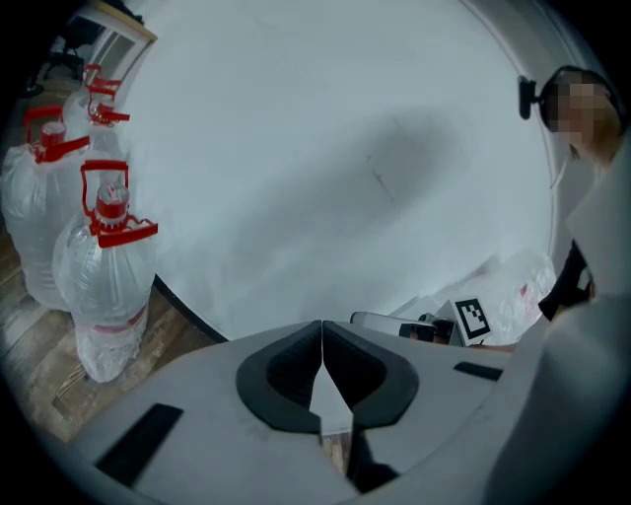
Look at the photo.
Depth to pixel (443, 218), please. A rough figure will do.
37 cm
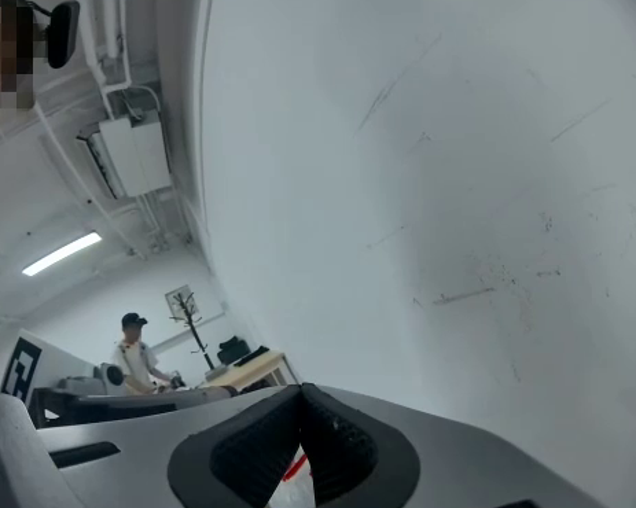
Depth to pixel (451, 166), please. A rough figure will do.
22 cm
